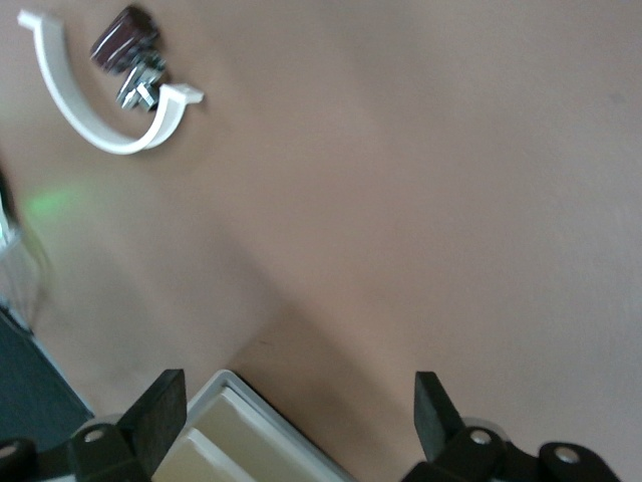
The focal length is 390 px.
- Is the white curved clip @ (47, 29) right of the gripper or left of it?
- The answer is left.
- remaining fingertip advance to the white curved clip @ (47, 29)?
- I'd say 222 millimeters.
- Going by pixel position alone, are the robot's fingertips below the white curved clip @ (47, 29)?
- Yes.
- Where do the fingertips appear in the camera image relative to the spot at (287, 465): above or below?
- In the camera image, the fingertips are above the spot at (287, 465).
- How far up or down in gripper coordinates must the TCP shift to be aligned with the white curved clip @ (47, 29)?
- Go 247 millimeters up.
